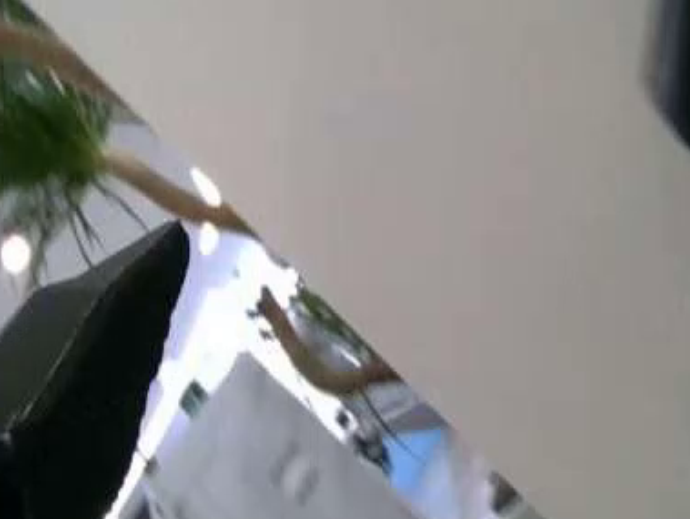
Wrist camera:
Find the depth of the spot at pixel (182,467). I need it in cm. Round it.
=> 117 centimeters.
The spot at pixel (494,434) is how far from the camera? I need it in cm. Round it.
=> 63 centimeters.
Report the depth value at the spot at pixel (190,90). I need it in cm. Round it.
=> 64 centimeters.
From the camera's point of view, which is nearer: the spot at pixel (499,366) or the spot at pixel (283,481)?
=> The spot at pixel (499,366).
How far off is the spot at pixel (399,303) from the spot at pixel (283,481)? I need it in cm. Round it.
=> 68 centimeters.
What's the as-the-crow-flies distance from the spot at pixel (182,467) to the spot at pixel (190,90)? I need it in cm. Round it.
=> 70 centimeters.
